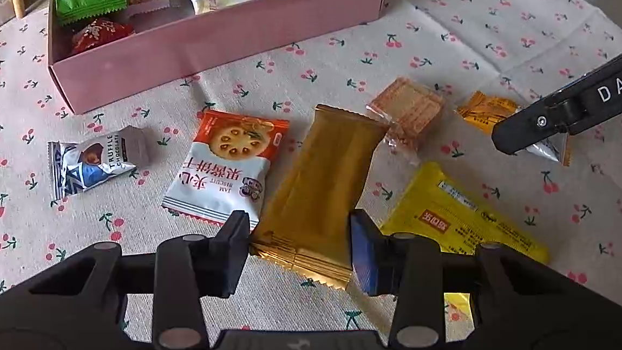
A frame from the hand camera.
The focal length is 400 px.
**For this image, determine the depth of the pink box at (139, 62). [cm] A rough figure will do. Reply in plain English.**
It's about 24 cm away.

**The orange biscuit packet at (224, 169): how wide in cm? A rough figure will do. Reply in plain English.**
It's about 4 cm across.

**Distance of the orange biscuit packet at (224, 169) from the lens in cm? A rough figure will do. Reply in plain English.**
Roughly 20 cm from the viewpoint.

